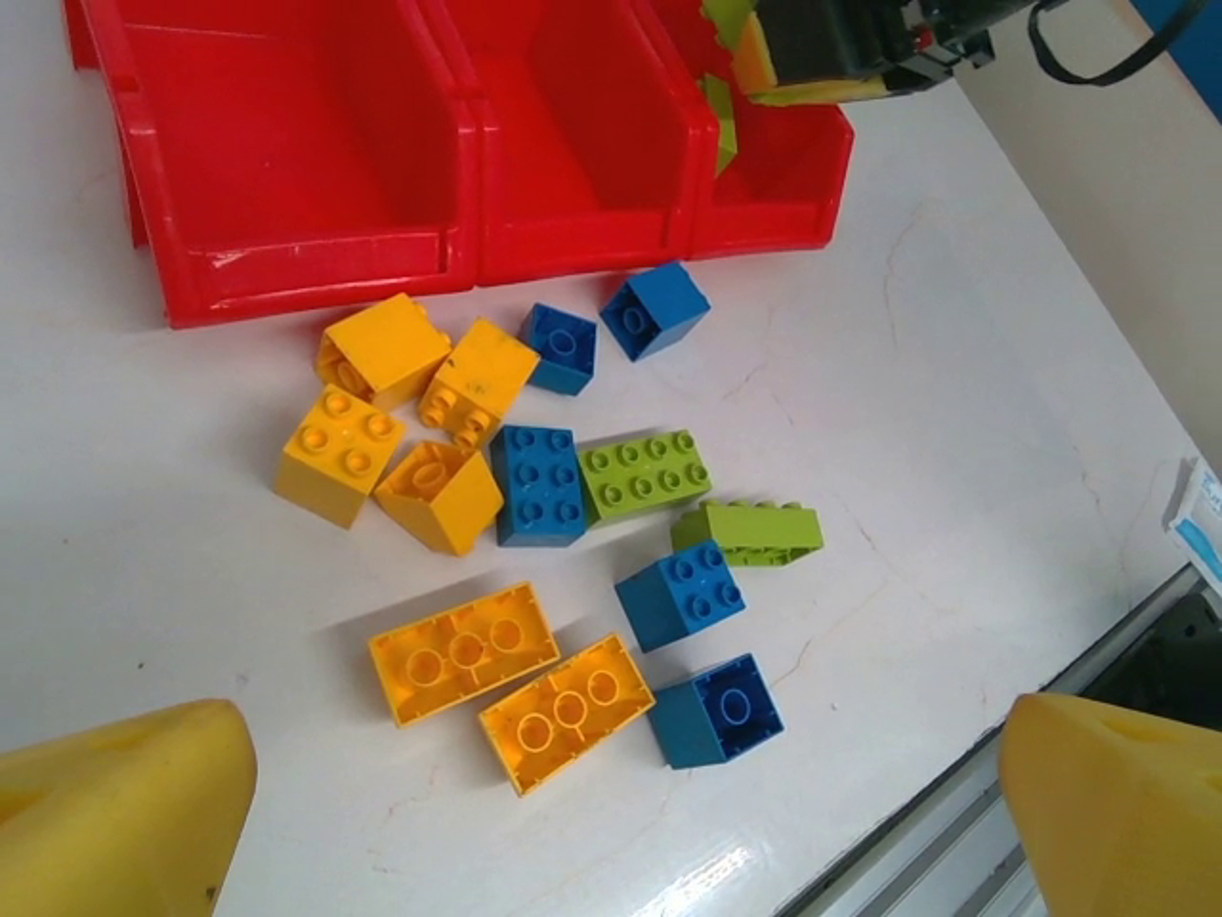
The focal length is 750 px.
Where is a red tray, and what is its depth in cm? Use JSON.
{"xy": [329, 151], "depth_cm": 35.0}
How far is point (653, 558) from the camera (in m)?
0.34
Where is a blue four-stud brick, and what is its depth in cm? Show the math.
Pixel: (537, 476)
Opposite edges: (533, 428), (543, 546)
Apparent size = sqrt((543 - 533)^2 + (546 - 428)^2) = 118 px
Physical size ≈ 4.8 cm
Depth = focal length * physical size / apparent size = 750 * 4.8 / 118 = 30.5 cm
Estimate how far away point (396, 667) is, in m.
0.26
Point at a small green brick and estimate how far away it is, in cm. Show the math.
Pixel: (638, 476)
Opposite edges: (637, 441), (651, 508)
Apparent size = sqrt((651 - 637)^2 + (508 - 441)^2) = 68 px
Physical size ≈ 3.1 cm
Depth = focal length * physical size / apparent size = 750 * 3.1 / 68 = 34.2 cm
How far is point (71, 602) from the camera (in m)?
0.23
